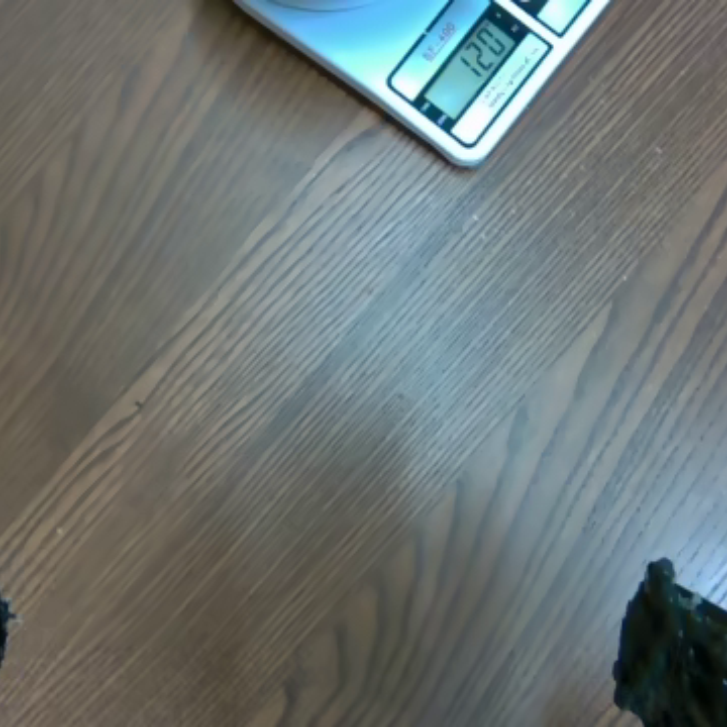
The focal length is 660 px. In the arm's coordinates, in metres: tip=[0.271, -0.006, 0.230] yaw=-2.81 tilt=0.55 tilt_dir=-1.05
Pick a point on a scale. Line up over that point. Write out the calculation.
Scale: pixel (451, 61)
Where the gripper would land: (370, 473)
Error right in the picture: about 0.041 m
Error up in the picture: about 0.207 m
Picture right, in the arm's axes = (cos(yaw), sin(yaw)) = (cos(-2.81), sin(-2.81)) = (-0.946, -0.326)
Picture up, in the arm's axes = (-sin(yaw), cos(yaw)) = (0.326, -0.946)
Move = error right * picture right + error up * picture up = 0.041 * (-0.946, -0.326) + 0.207 * (0.326, -0.946) = (0.029, -0.209) m
Target = tip + move = (0.271, -0.006) + (0.029, -0.209) = (0.300, -0.215) m
Distance to move = sqrt(0.029^2 + (-0.209)^2) = 0.211 m
Lined up before moving (within 0.02 m)? 0.211 >= 0.02, so no
